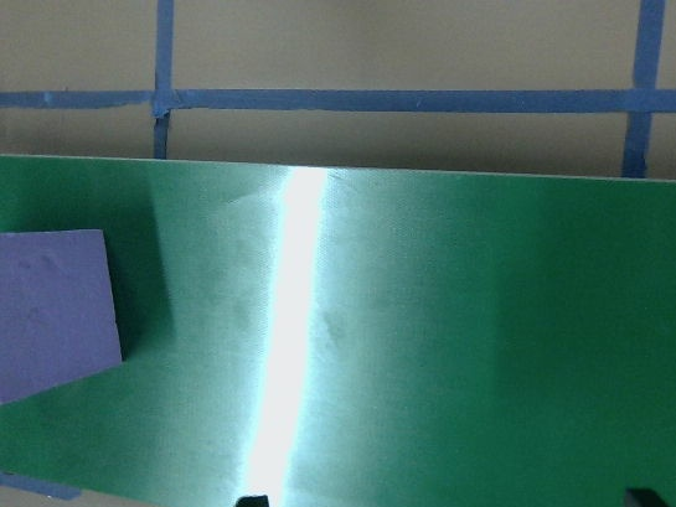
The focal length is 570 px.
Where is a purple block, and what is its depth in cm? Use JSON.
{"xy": [50, 317], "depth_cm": 22.3}
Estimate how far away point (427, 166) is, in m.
0.28
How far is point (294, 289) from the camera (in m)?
0.23
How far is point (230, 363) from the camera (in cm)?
23.8
